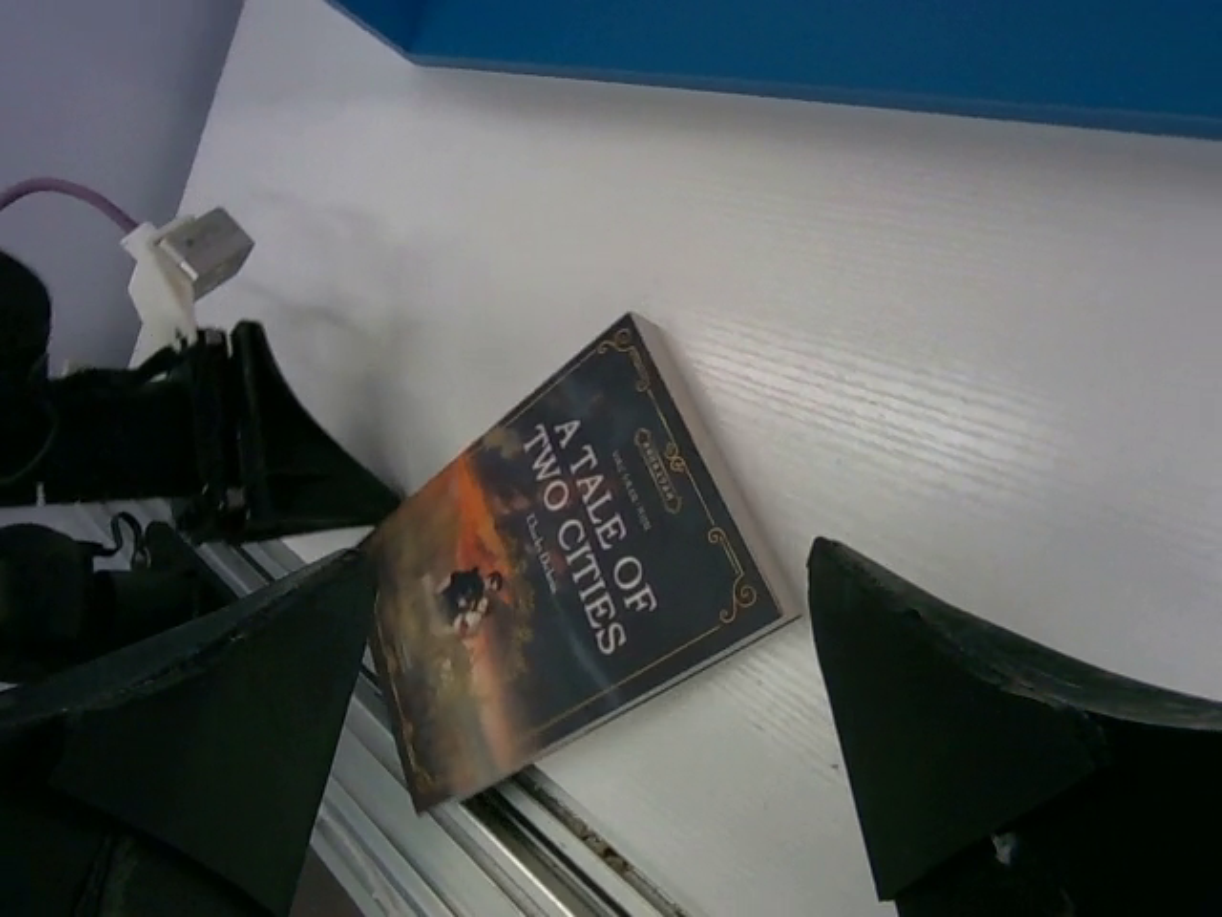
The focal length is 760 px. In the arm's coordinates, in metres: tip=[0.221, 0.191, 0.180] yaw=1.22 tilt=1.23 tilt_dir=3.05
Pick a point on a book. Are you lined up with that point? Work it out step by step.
Book: pixel (583, 562)
Spot straight below the gripper: (853, 608)
Offset right in the picture ~ -0.103 m
Offset up in the picture ~ 0.024 m
Picture right, in the arm's axes = (cos(yaw), sin(yaw)) = (cos(1.22), sin(1.22)) = (0.344, 0.939)
Picture up, in the arm's axes = (-sin(yaw), cos(yaw)) = (-0.939, 0.344)
Move = offset right * picture right + offset up * picture up = -0.103 * (0.344, 0.939) + 0.024 * (-0.939, 0.344) = (-0.058, -0.088) m
New position = tip + move = (0.221, 0.191) + (-0.058, -0.088) = (0.163, 0.103) m
Length of the move = sqrt((-0.058)**2 + (-0.088)**2) = 0.105 m
Lined up (within 0.02 m)? 0.105 >= 0.02, so no
